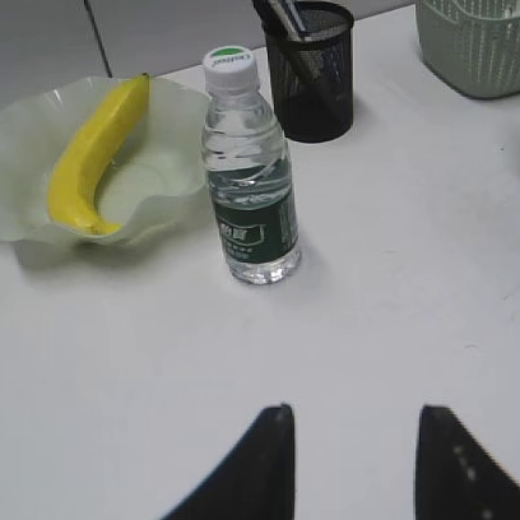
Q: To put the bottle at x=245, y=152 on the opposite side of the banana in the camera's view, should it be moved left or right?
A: left
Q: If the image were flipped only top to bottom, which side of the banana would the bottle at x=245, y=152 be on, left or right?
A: right
